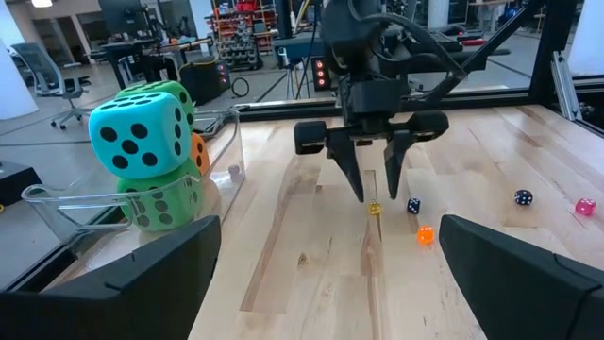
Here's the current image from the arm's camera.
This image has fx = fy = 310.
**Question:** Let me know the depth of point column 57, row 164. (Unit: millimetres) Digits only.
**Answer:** 3069

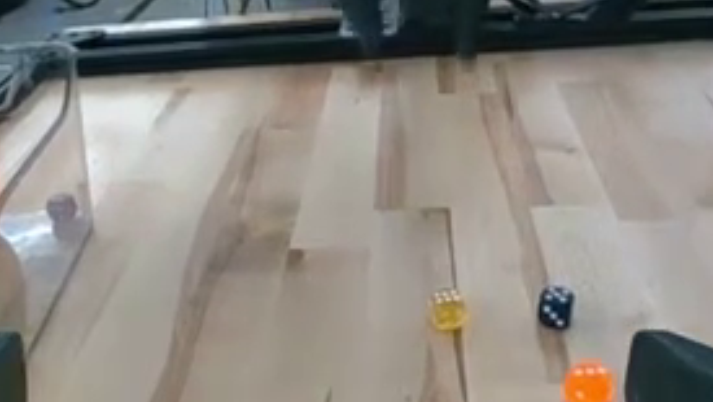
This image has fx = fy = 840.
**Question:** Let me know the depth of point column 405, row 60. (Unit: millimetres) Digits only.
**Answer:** 732

